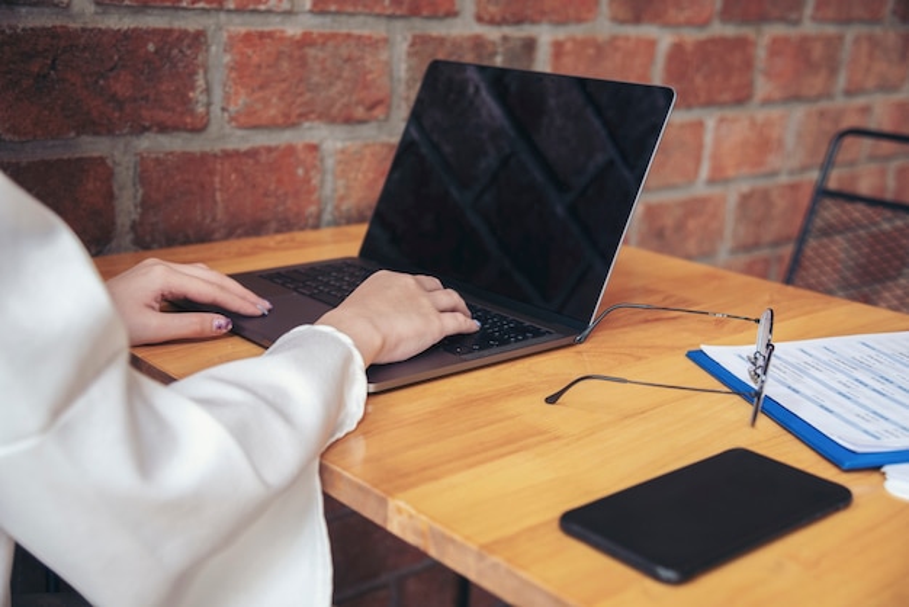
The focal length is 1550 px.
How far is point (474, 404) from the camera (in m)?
0.942
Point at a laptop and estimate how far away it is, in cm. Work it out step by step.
Pixel: (492, 214)
Edge pixels: (262, 344), (667, 87)
Size in the image = √((667 - 262)² + (344 - 87)²) = 480 px
Physical size ≈ 35.0 cm
Depth = focal length × physical size / size in the image = 1550 × 35.0 / 480 = 113.0 cm
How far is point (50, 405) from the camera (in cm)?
78.9
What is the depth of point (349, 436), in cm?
89.7
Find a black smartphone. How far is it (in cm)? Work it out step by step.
Pixel: (704, 513)
Edge pixels: (568, 533), (844, 487)
Size in the image = √((844 - 568)² + (533 - 487)²) = 280 px
Physical size ≈ 14.8 cm
Depth = focal length × physical size / size in the image = 1550 × 14.8 / 280 = 81.9 cm
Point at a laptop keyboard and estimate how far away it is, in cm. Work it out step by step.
Pixel: (355, 276)
Edge pixels: (262, 276), (546, 334)
Size in the image = √((546 - 262)² + (334 - 276)²) = 290 px
Physical size ≈ 20.8 cm
Depth = focal length × physical size / size in the image = 1550 × 20.8 / 290 = 111.2 cm
